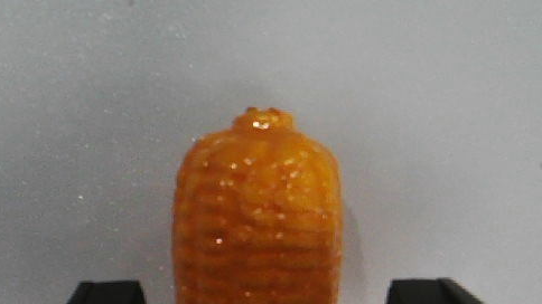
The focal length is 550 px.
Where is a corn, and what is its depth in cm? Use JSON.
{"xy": [259, 290], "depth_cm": 12.2}
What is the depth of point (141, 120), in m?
0.17
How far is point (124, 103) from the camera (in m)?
0.17
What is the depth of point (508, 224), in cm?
16.8
